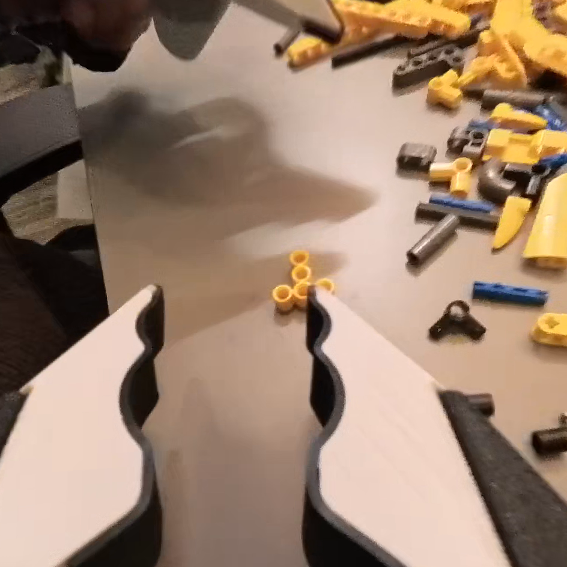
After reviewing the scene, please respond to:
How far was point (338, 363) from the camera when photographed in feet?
0.34

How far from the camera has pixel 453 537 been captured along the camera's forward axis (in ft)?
0.22

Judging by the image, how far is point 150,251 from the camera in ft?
0.73

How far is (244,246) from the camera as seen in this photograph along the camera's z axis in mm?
216

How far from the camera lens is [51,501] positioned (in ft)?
0.22

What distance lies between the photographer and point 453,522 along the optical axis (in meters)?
0.07

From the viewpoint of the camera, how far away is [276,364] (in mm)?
180

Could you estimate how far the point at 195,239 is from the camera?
0.22 metres
